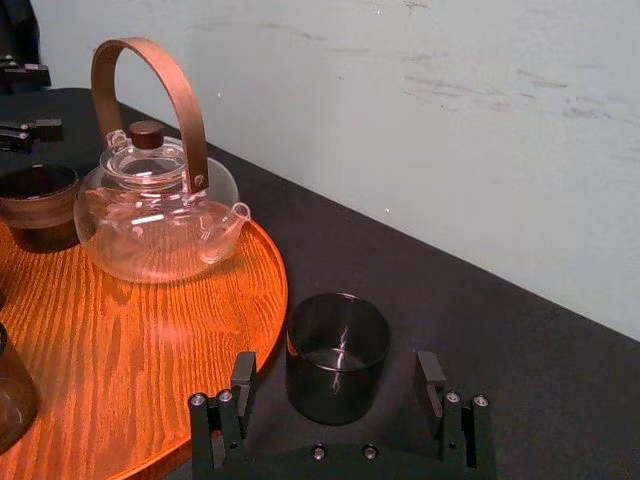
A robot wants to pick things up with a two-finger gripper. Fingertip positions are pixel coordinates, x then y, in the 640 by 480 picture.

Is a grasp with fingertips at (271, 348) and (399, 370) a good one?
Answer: Yes

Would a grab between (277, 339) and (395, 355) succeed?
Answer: Yes

